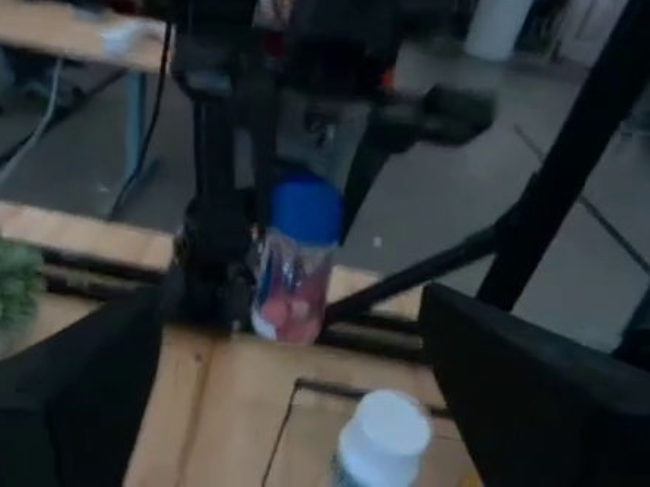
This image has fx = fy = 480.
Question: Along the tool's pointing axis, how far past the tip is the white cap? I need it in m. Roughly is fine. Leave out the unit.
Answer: 0.12

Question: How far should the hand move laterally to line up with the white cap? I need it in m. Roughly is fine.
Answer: right 0.06

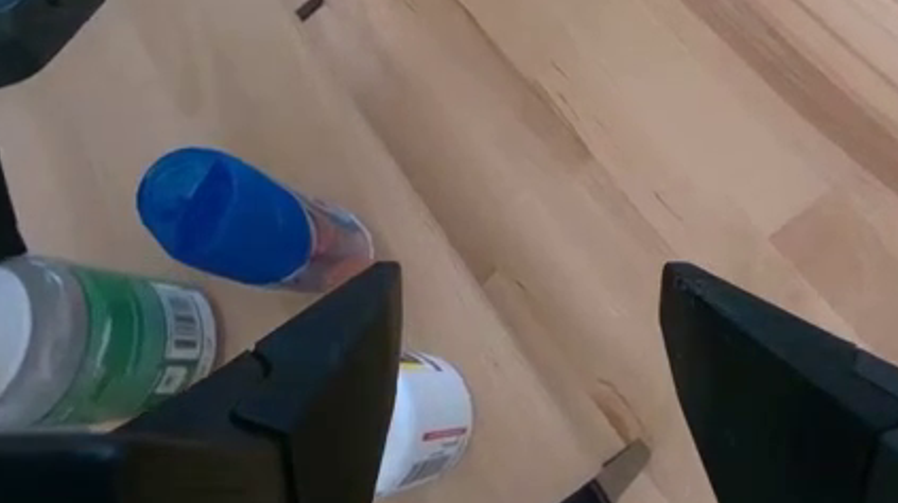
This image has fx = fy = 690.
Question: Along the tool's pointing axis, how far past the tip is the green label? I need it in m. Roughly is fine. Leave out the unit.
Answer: 0.15

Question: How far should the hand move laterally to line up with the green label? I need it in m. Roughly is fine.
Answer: left 0.15

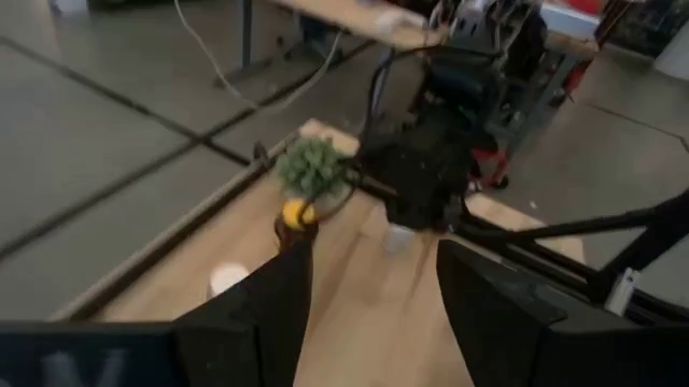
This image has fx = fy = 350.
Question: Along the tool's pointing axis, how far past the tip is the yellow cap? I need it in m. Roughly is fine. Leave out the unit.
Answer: 0.41

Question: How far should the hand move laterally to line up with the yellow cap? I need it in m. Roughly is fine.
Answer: left 0.09

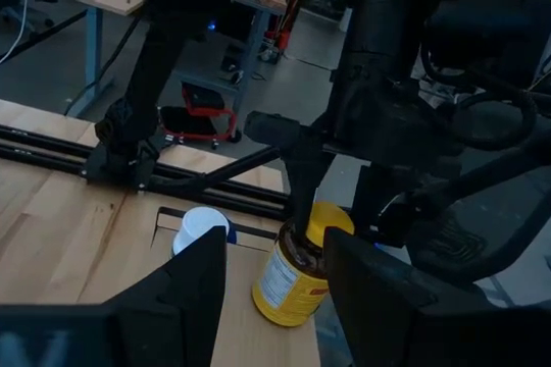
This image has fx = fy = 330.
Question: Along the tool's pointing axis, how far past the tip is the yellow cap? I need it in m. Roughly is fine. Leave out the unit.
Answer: 0.18

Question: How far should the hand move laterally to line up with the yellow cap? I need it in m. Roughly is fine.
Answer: right 0.06

